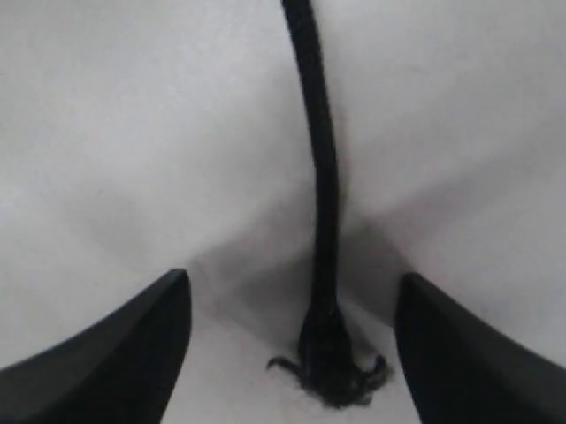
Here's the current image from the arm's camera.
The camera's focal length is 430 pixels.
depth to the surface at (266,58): 4.2 inches
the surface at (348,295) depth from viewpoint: 4.9 inches
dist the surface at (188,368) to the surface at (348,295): 2.3 inches
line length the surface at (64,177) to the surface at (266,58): 2.7 inches
